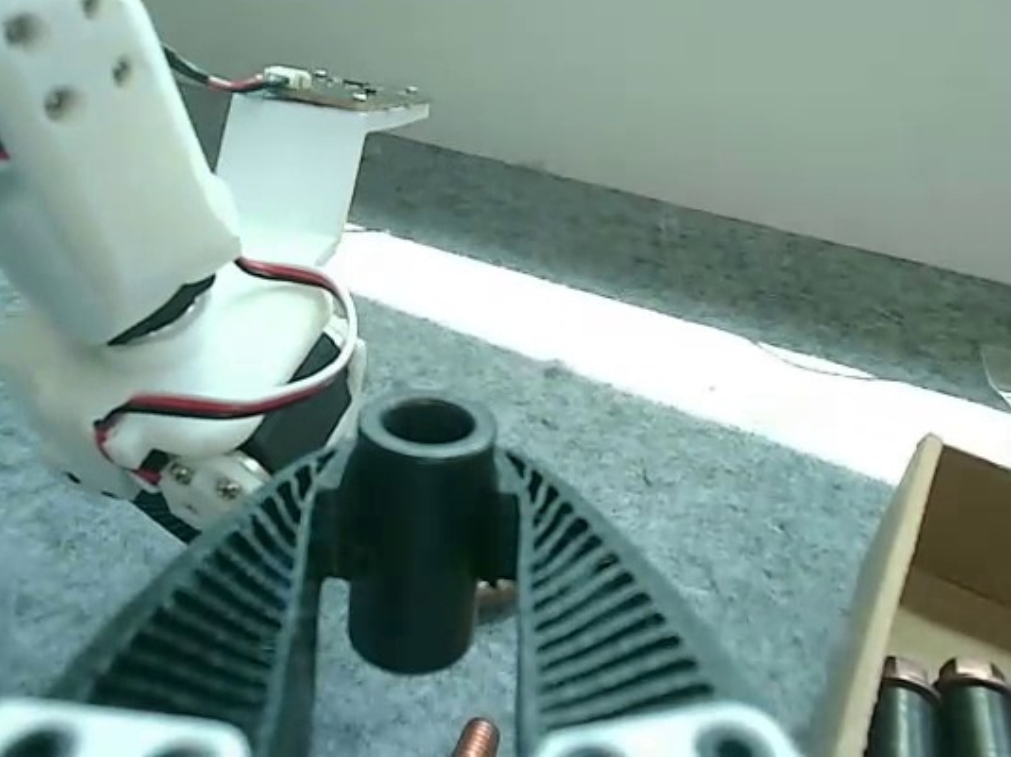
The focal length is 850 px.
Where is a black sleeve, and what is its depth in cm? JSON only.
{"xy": [411, 521], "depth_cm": 11.6}
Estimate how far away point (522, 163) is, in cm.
51.2
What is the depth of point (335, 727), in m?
0.222
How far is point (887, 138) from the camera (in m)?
0.418
